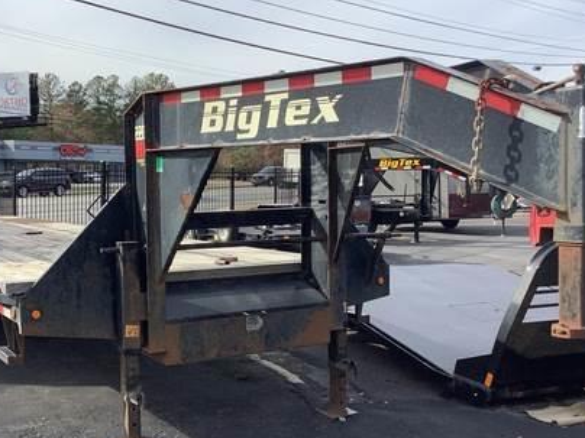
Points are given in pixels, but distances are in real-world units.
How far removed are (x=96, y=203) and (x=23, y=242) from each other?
10433 mm

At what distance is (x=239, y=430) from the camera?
17.8ft

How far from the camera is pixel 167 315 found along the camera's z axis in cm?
496

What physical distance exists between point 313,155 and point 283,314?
1.24 metres

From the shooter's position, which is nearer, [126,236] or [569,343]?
[126,236]

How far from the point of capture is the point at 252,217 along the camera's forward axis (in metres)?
6.00

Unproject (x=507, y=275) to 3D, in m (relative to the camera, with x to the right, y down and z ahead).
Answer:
(2.57, 0.68, 9.51)

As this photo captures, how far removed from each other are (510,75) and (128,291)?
2521 mm

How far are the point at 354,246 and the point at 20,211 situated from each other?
675 inches

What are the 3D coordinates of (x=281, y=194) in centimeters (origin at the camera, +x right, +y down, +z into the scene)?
(-36, -80, 2541)

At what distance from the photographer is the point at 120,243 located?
4.74 m

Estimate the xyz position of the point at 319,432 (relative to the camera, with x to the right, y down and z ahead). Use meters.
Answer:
(0.19, 1.50, 5.43)

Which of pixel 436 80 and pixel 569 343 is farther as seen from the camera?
pixel 569 343

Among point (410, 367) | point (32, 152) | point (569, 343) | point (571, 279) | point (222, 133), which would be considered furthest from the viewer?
point (32, 152)

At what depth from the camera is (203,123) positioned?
464cm

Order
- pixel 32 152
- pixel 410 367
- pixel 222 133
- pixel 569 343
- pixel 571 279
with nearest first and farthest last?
pixel 571 279, pixel 222 133, pixel 569 343, pixel 410 367, pixel 32 152

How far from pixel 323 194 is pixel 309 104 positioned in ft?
4.69

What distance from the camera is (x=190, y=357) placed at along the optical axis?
4.96m

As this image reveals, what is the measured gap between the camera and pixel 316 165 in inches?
225

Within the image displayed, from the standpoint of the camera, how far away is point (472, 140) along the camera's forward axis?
3688 millimetres

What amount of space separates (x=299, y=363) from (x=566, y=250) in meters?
4.18

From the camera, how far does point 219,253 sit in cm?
702

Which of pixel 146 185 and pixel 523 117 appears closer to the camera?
pixel 523 117
